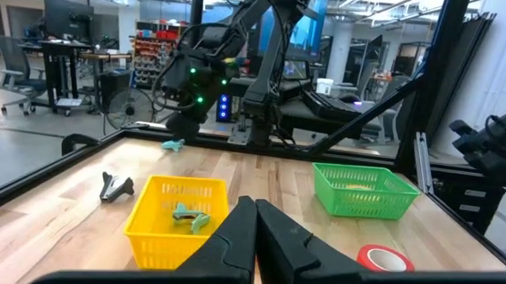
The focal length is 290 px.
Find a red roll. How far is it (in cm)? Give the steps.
Position in the image: (380, 259)
Edges: (356, 258), (407, 258)
Size in the image = 407 − 356 = 51 px
Real size ≈ 6.4 cm
Depth = focal length × real size ÷ size in the image = 290 × 6.4 ÷ 51 = 36.4 cm
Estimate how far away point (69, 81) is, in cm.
352.7
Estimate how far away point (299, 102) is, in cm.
108.2
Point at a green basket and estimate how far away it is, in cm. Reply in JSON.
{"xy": [380, 202], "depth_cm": 49.2}
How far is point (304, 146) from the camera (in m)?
0.798
